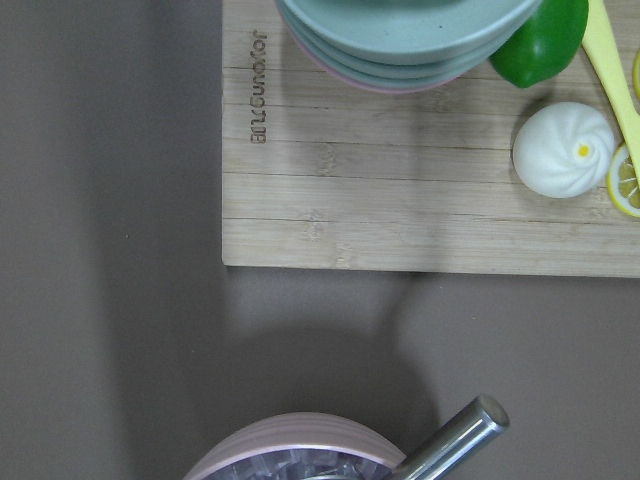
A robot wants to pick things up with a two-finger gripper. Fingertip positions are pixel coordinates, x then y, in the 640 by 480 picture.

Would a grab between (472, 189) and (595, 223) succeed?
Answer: No

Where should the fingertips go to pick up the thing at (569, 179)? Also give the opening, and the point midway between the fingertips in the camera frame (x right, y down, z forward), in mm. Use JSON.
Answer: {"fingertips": [[552, 213], [556, 88]], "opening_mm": 80, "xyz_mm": [152, -56, 301]}

